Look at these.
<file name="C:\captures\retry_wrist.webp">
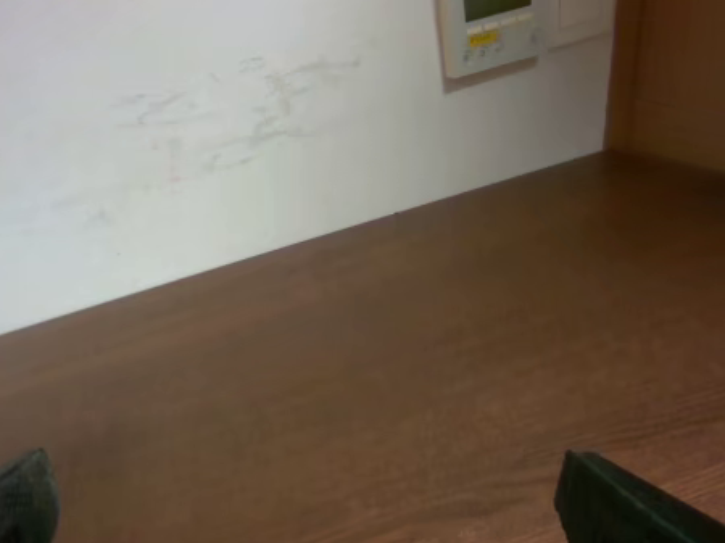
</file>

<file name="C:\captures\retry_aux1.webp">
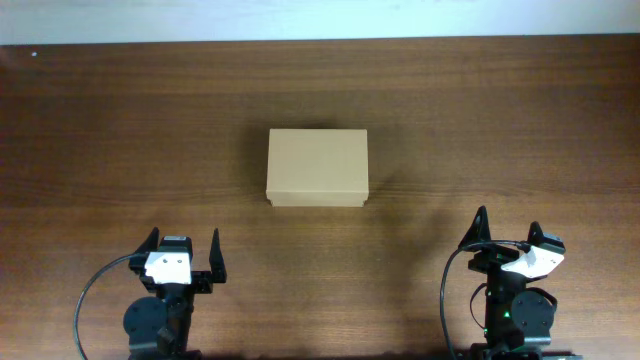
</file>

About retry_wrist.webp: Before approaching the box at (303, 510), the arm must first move 1 centimetre to the left and 17 centimetres down.
